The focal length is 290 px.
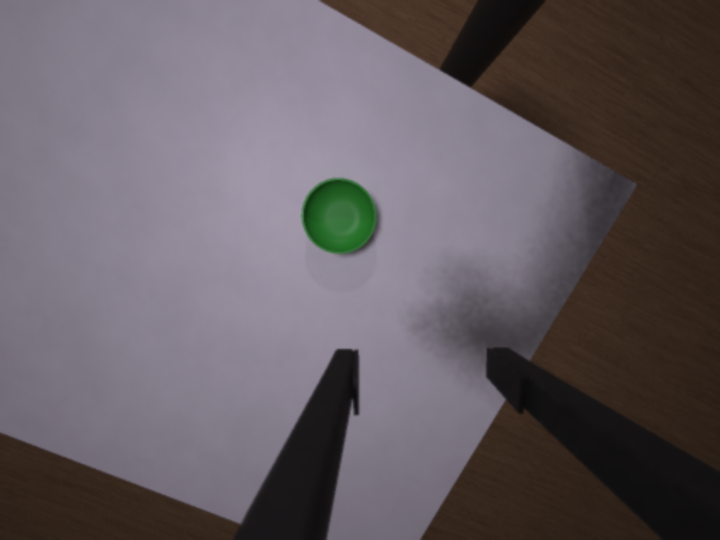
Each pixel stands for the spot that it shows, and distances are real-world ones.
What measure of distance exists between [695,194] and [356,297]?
1.384m

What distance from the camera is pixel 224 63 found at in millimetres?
373

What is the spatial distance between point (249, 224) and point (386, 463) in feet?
1.420

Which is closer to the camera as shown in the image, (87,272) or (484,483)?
(87,272)

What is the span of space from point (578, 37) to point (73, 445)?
163.1 cm

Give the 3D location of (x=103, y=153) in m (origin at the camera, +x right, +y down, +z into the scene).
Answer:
(-0.344, -0.155, 0.385)

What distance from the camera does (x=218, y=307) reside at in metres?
0.422

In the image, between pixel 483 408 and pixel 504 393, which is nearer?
pixel 504 393

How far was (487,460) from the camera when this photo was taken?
46.12 inches

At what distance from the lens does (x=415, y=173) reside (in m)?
0.401

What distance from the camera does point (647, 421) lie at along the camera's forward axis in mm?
1164

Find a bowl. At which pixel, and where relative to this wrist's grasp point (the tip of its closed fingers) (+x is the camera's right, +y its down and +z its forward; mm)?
[338, 215], offset (-59, -119, 269)

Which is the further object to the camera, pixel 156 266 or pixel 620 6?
pixel 620 6

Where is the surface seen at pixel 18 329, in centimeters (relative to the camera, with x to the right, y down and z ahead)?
(-49.6, 8.7, 41.8)

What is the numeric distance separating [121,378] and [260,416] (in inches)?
8.48

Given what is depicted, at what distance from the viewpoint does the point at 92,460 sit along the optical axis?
0.453 m

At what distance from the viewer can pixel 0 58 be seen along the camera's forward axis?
0.365 m

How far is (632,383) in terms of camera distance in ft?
3.729
